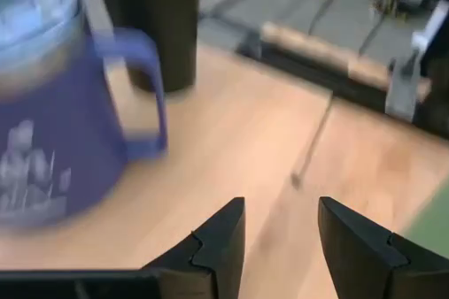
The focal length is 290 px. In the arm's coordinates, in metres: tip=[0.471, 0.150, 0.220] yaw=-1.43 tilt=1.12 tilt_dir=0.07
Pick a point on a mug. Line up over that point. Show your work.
Mug: pixel (43, 150)
Spot straight below the gripper: (257, 284)
Offset right in the image ≈ -0.113 m
Offset up in the image ≈ 0.038 m
Image right, in the arm's axes = (cos(yaw), sin(yaw)) = (cos(-1.43), sin(-1.43)) = (0.140, -0.990)
Image up, in the arm's axes = (-sin(yaw), cos(yaw)) = (0.990, 0.140)
Move = offset right * image right + offset up * image up = -0.113 * (0.140, -0.990) + 0.038 * (0.990, 0.140) = (0.022, 0.117) m
New position = tip + move = (0.471, 0.150) + (0.022, 0.117) = (0.493, 0.267) m
Length of the move = sqrt(0.022^2 + 0.117^2) = 0.119 m
Lined up before the move (within 0.02 m)? 0.119 >= 0.02, so no
